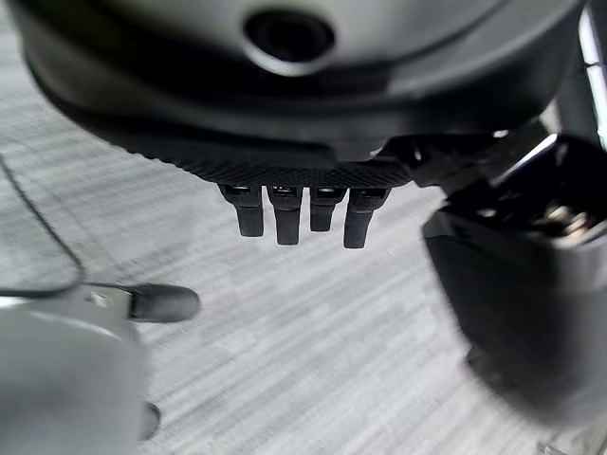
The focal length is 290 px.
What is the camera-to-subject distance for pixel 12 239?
0.43m

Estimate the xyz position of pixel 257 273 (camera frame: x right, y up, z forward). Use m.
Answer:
(-0.126, -0.075, 0.610)

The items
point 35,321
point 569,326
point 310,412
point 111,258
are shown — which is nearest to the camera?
point 569,326

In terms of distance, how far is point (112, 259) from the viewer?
0.49 m

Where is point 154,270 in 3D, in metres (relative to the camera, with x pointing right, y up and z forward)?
(-0.295, -0.059, 0.522)

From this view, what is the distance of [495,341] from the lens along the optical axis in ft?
0.26

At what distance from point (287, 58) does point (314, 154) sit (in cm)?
2.0

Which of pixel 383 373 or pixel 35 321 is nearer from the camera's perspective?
pixel 35 321

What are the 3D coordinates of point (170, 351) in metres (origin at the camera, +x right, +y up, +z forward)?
(-0.272, -0.210, 0.535)

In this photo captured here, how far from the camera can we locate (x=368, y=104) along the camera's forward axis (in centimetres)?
5.1

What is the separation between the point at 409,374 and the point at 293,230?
0.78 m

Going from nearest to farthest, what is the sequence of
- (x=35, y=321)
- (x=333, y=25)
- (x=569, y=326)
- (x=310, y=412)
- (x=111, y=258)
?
(x=333, y=25)
(x=569, y=326)
(x=35, y=321)
(x=111, y=258)
(x=310, y=412)

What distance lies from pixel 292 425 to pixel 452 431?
579mm

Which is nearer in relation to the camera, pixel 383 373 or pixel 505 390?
pixel 505 390

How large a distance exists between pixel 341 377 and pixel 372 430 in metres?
0.18

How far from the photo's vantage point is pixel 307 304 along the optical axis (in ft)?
2.18

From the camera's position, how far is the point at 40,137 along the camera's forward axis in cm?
45.6

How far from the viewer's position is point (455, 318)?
9.0 cm

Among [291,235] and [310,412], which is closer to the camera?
[291,235]

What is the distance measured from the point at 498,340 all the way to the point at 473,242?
2.9 centimetres

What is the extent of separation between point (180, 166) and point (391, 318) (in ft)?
2.55

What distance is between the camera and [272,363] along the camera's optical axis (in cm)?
62.2

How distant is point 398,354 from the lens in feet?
2.59
